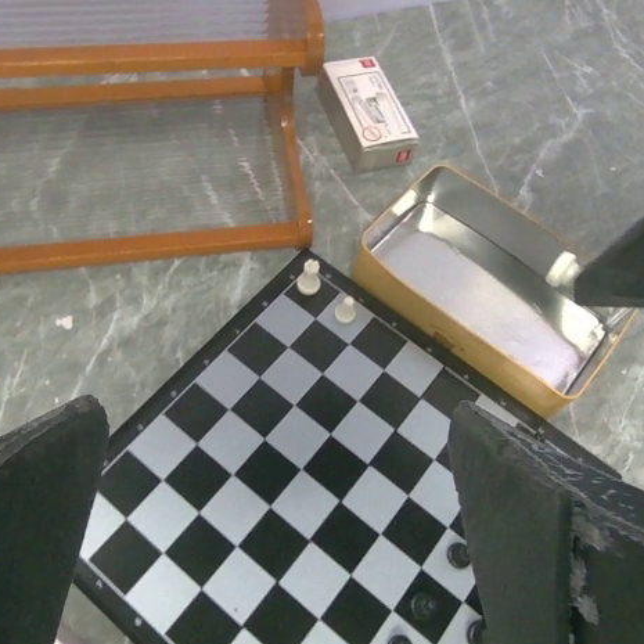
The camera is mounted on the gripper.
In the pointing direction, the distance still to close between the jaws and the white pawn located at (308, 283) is 236 mm.
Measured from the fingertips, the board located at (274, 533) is 247 mm away.
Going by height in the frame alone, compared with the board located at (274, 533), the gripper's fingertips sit higher.
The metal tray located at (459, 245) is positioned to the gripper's right.
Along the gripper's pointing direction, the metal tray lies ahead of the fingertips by 299 mm.
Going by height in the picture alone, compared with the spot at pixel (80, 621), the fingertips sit higher.
